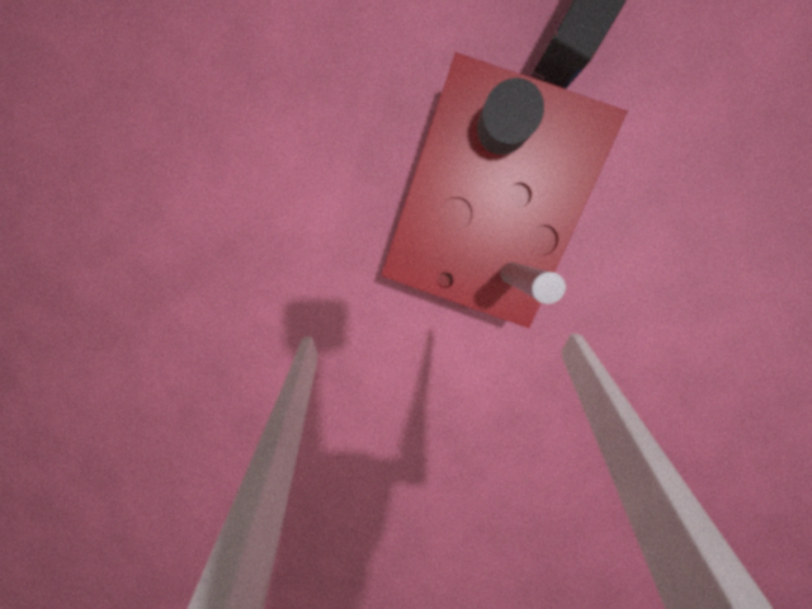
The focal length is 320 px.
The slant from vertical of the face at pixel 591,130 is 90 deg.
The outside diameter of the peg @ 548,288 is 0.5 inches.
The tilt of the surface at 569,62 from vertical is 0 deg.
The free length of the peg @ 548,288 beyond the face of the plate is 2.7 inches.
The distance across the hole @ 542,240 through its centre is 0.7 inches.
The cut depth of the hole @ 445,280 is 0.4 inches.
